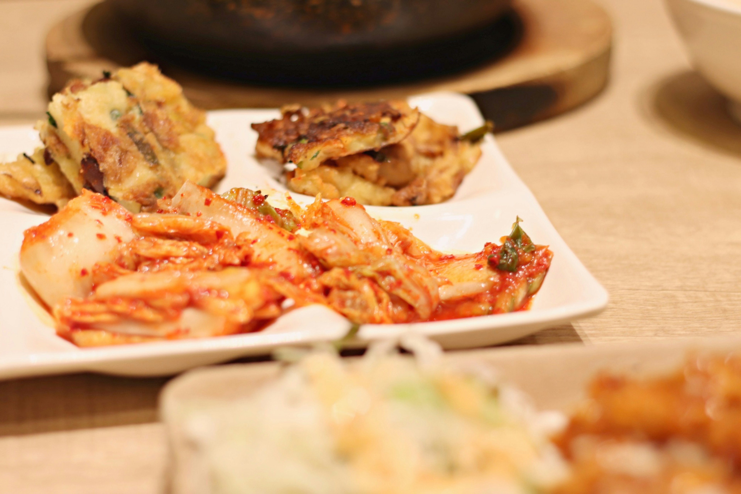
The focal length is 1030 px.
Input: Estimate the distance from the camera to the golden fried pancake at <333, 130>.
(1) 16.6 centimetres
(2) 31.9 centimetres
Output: (2) 31.9 centimetres
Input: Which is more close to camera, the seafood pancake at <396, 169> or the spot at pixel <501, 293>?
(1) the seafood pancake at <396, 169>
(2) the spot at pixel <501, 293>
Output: (2) the spot at pixel <501, 293>
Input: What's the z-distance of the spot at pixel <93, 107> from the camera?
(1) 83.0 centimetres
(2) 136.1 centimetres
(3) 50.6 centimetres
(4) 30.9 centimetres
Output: (4) 30.9 centimetres
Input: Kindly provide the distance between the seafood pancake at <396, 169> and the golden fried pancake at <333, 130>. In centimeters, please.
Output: 2.4 centimetres.
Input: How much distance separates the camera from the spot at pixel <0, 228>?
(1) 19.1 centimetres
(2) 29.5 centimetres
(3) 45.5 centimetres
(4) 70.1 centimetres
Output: (2) 29.5 centimetres
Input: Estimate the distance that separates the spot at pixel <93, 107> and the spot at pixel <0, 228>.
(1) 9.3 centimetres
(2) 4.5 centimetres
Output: (2) 4.5 centimetres
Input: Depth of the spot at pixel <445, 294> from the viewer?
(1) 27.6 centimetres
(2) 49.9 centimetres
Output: (1) 27.6 centimetres
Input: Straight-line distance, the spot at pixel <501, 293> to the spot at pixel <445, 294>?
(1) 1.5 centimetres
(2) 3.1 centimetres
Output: (1) 1.5 centimetres
